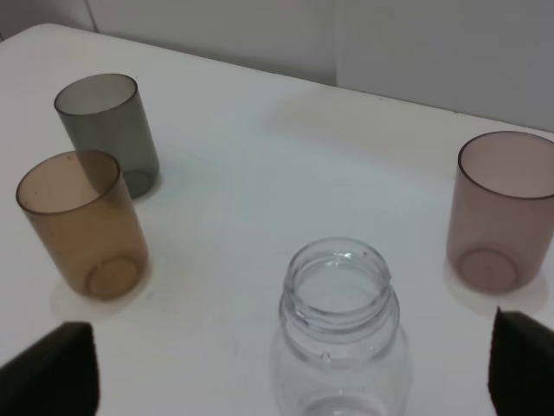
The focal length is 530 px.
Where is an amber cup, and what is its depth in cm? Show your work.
Position in the image: (74, 198)
Edge pixels: (52, 157), (132, 288)
Size in pixels = √((132 − 52)² + (288 − 157)²) = 153 px
Physical size ≈ 11.2 cm
Depth = focal length × physical size / size in pixels = 530 × 11.2 / 153 = 38.8 cm
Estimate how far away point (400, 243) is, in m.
0.42
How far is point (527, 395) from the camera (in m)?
0.10
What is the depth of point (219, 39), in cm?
70.4
